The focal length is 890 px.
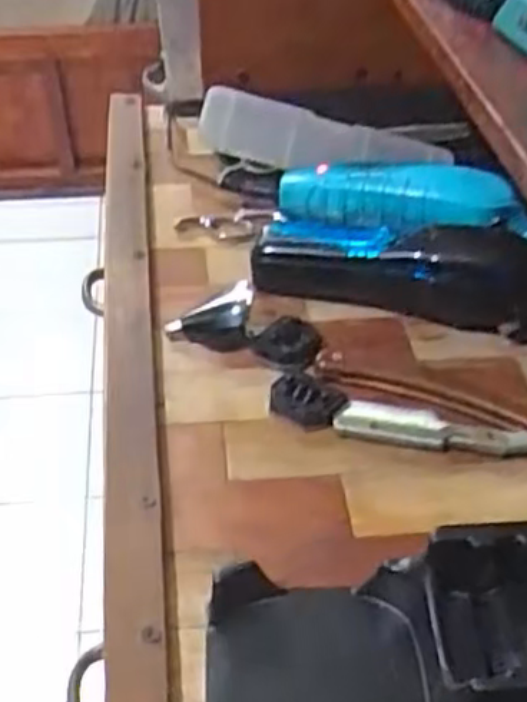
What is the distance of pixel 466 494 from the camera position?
0.393 m

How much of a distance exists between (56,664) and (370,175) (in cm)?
110.2

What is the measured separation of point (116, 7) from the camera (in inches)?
91.85

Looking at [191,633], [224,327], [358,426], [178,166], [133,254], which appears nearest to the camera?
[191,633]

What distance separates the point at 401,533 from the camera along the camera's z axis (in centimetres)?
37.7

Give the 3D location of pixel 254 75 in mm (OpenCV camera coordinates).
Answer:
(-6, -200, 693)

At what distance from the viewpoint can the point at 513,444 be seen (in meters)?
0.408

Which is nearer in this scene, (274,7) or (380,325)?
(380,325)

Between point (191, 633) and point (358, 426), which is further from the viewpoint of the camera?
point (358, 426)

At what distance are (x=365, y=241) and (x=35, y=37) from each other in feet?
7.234

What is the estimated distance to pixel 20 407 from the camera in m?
1.878

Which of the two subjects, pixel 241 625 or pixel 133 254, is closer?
pixel 241 625

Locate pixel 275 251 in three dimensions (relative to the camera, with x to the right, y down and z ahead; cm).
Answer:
(0.7, -5.3, 50.0)

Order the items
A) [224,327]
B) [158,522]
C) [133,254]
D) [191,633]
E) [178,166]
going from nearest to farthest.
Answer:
[191,633] → [158,522] → [224,327] → [133,254] → [178,166]

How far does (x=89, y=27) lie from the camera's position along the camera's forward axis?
2.389 meters

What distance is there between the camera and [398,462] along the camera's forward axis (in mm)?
407

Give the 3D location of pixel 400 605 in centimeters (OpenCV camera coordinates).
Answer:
(5.3, 9.8, 33.3)

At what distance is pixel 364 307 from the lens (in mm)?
499

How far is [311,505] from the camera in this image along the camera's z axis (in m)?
0.389

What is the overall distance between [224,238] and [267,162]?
2.47 inches

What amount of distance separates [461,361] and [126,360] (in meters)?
0.172

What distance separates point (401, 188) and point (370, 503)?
0.216 meters

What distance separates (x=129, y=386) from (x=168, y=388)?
0.072 ft
